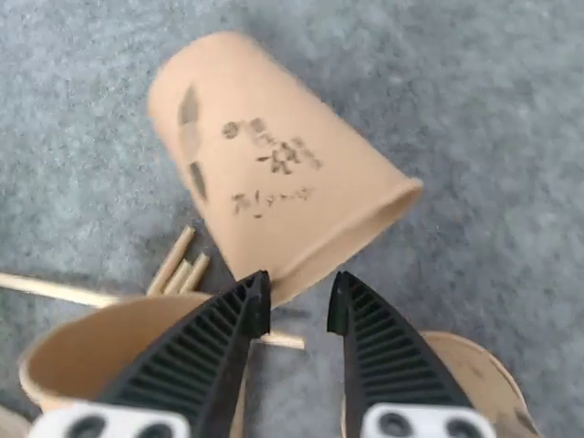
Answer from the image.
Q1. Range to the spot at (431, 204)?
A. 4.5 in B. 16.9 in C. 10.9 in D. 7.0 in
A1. D

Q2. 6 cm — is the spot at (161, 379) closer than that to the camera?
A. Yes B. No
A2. B

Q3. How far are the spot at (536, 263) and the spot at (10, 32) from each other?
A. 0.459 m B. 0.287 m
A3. B

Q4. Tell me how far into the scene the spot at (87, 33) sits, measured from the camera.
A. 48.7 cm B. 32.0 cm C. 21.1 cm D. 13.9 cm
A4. C

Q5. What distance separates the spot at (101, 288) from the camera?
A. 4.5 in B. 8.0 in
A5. B

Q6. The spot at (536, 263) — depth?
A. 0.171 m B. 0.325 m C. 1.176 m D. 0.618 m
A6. A

